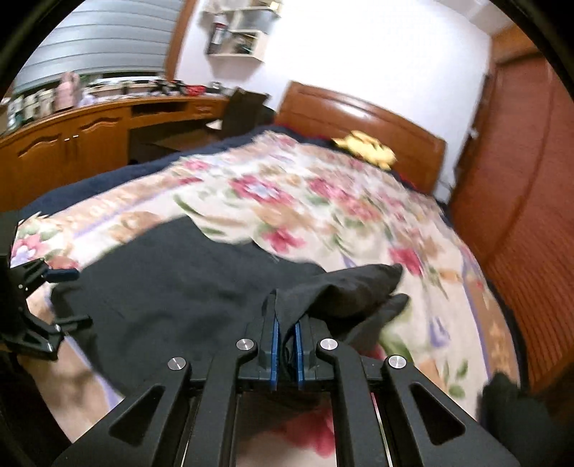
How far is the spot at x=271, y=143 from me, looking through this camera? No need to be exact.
about 149 centimeters

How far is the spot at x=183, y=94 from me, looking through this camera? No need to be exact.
about 150 centimeters

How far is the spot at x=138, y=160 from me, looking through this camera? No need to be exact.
about 130 centimeters

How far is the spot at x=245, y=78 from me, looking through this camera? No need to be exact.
about 171 centimeters

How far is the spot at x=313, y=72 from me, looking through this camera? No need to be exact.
about 153 centimeters

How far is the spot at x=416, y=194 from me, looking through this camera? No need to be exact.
about 150 centimeters

